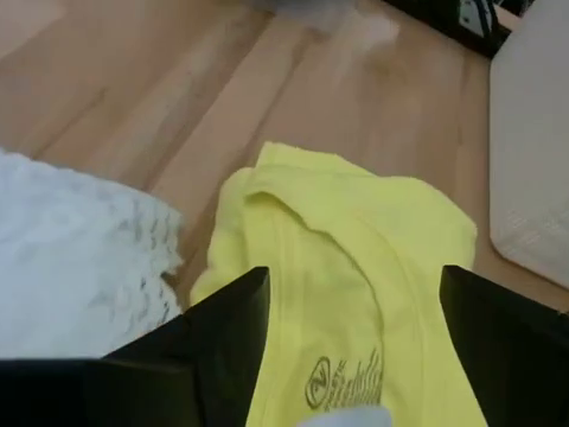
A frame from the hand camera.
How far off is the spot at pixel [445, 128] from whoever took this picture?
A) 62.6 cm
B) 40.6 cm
B
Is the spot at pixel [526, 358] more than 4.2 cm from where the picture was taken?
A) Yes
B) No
A
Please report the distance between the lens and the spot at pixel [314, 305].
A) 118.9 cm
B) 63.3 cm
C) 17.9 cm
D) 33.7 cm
C
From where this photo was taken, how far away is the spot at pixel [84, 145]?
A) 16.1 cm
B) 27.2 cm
B
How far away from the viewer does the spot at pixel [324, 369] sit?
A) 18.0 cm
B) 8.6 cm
A
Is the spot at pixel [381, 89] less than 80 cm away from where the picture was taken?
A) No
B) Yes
B
